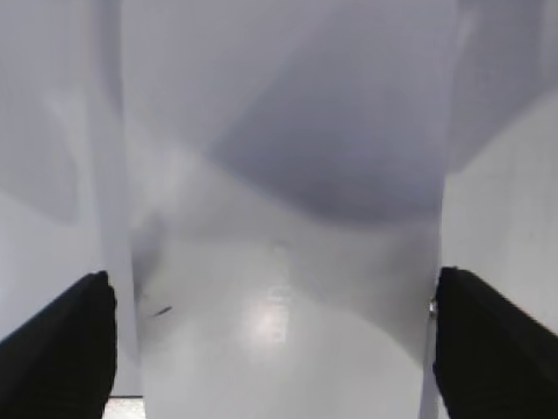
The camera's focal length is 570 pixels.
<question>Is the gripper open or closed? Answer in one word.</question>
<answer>Open</answer>
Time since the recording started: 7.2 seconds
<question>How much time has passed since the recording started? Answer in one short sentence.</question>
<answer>7.2 seconds have passed since the recording started.</answer>
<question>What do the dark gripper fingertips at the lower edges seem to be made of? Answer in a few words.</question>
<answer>Black rubber or plastic</answer>
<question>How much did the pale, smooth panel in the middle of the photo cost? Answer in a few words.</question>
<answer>Can't tell from the photo</answer>
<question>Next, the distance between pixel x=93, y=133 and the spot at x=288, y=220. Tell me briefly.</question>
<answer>It's about 0.065 metres.</answer>
